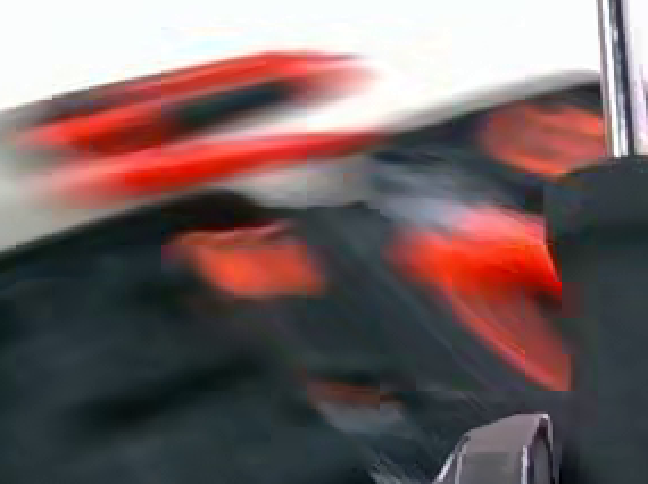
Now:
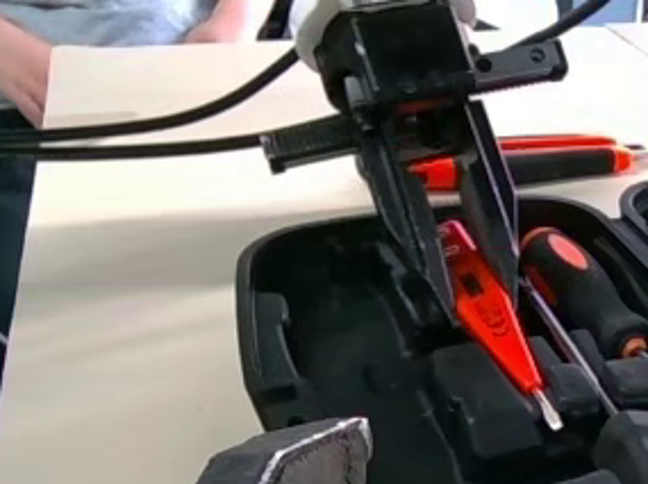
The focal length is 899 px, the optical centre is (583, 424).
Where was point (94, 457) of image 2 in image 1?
out of view
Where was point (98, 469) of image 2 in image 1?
out of view
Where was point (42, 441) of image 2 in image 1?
out of view
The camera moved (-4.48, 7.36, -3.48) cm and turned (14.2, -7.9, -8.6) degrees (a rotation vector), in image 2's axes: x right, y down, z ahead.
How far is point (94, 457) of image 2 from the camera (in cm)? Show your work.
In image 1: out of view, so can't triangulate
Depth by eye: about 26.3 cm
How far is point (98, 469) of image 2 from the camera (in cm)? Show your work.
In image 1: out of view, so can't triangulate
Depth by eye: about 25.9 cm
